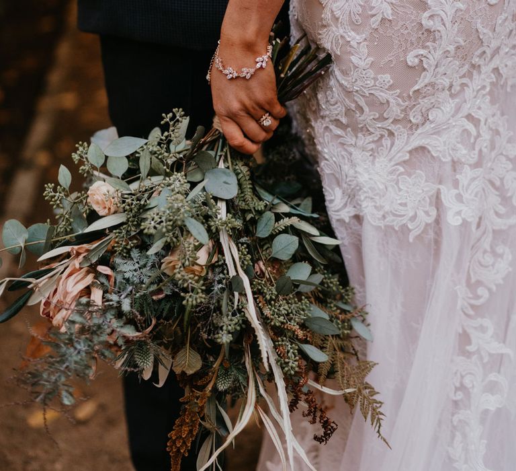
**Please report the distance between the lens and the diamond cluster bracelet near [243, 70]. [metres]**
The depth is 0.838 m.

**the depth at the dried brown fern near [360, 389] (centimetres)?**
84.0 cm, roughly.

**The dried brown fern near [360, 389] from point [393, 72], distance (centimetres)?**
Looks like 34.0 cm.

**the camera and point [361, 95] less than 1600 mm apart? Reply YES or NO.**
YES

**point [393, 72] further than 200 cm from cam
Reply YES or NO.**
NO

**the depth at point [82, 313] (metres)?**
It's roughly 0.768 m from the lens.

